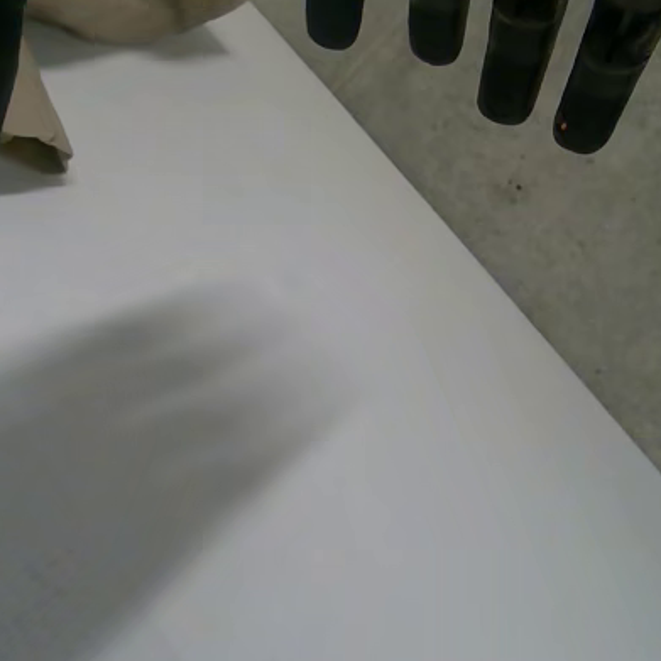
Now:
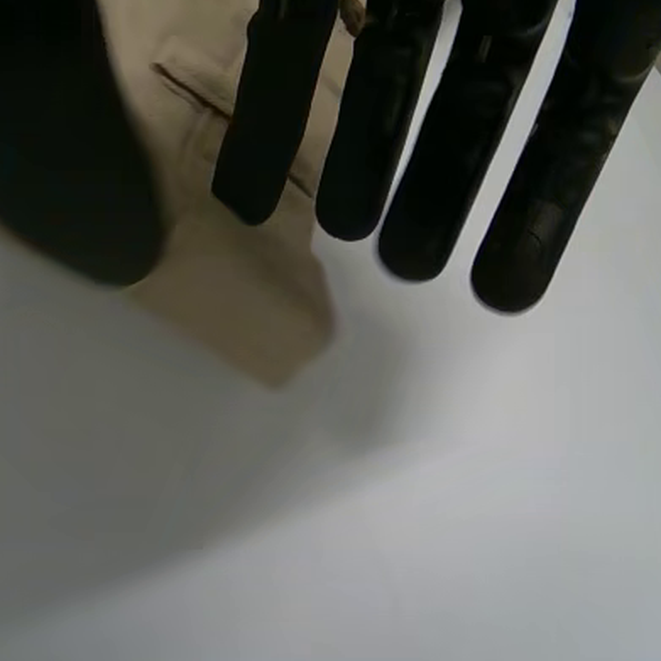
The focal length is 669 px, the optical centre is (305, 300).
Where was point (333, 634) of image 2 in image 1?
out of view
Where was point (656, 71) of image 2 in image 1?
[415, 192]
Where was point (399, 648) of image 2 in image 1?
out of view
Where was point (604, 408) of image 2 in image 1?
[474, 630]
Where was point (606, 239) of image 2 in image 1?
[431, 437]
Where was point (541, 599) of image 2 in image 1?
out of view
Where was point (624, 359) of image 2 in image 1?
[474, 564]
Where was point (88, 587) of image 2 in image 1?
out of view
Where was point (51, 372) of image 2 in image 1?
out of view
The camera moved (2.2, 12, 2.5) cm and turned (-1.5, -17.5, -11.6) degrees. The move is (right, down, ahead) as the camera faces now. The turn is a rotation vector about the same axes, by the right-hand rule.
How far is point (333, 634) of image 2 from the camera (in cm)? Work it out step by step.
In image 1: out of view, so can't triangulate
Estimated depth: about 13.5 cm
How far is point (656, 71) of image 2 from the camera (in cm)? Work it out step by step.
In image 1: (415, 192)
Lens distortion: small
Without the rotation = (415, 192) rotated by (1.5, 17.5, 11.6) degrees = (668, 210)
Shift in y = 210 - 71 = 139 px
Pixels from centre = 210 - 300 = -90 px
Depth = (focal length * move down - pixels from centre * move ahead) / shift = (669 * 12 - (-90) * 2.5) / 139 = (8028 - (-225)) / 139 = 8253 / 139 = 59.4 cm
